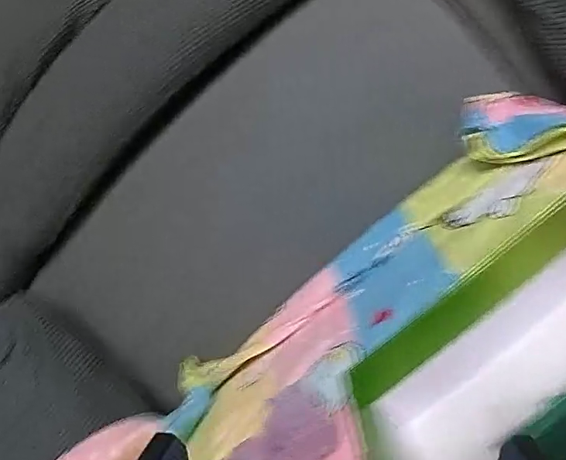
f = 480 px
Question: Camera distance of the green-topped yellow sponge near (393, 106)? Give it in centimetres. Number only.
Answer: Not in the image

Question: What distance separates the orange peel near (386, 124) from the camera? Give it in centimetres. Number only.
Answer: Not in view

